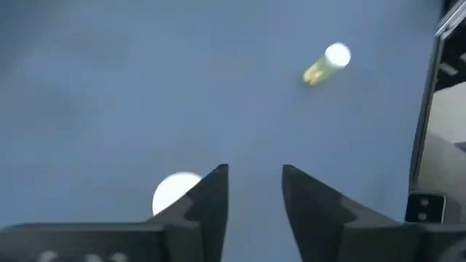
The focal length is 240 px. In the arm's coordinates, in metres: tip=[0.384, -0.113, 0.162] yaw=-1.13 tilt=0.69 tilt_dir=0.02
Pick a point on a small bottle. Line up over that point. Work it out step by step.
Small bottle: at (333, 61)
Going straight down, the gripper lands at: (199, 188)
Offset right in the picture ~ 0.127 m
Offset up in the picture ~ 0.131 m
Picture right, in the arm's axes = (cos(yaw), sin(yaw)) = (cos(-1.13), sin(-1.13)) = (0.427, -0.904)
Picture up, in the arm's axes = (-sin(yaw), cos(yaw)) = (0.904, 0.427)
Move = offset right * picture right + offset up * picture up = 0.127 * (0.427, -0.904) + 0.131 * (0.904, 0.427) = (0.173, -0.059) m
Target = tip + move = (0.384, -0.113) + (0.173, -0.059) = (0.557, -0.172) m
Distance to move = sqrt(0.173**2 + (-0.059)**2) = 0.183 m
Already lined up (within 0.02 m)? 0.183 >= 0.02, so no
